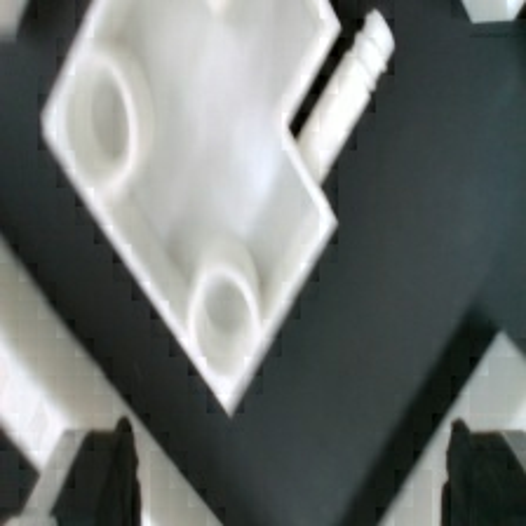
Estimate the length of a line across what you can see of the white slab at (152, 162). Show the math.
True span ≈ 12.5 cm
Edges: (43, 127), (333, 222)
Apparent span = sqrt((333 - 43)^2 + (222 - 127)^2) = 305 px
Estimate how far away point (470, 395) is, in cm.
19.5
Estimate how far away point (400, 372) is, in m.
0.202
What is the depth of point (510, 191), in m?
0.186
